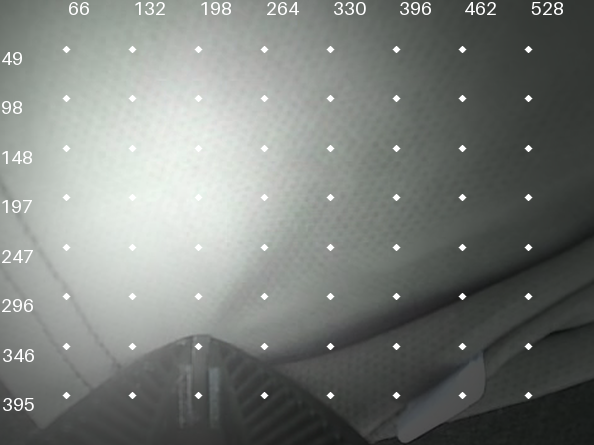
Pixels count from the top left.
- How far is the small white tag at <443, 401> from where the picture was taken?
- 0.154 metres.
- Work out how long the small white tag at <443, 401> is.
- 0.031 metres.
